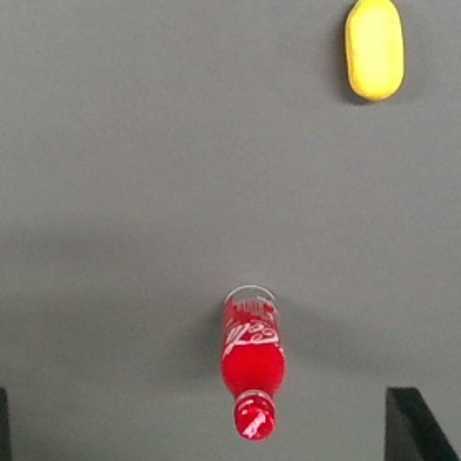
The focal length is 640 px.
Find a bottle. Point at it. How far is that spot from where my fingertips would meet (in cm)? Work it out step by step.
Where the fingertips would meet: at (189, 401), depth ≈ 15.5 cm
Bottle: at (252, 355), depth ≈ 50.2 cm
Ahead = object depth − fingertip depth = 50.2 − 15.5 = 34.7 cm
Right of the fingertips ≈ 2.8 cm
Down from the fingertips ≈ 8.3 cm
Straight-line distance = √(ahead² + right² + down²) = √(34.7² + 2.8² + 8.3²) = 35.8 cm
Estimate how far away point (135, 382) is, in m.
0.63
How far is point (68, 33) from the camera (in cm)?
56.1
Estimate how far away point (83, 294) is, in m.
0.61
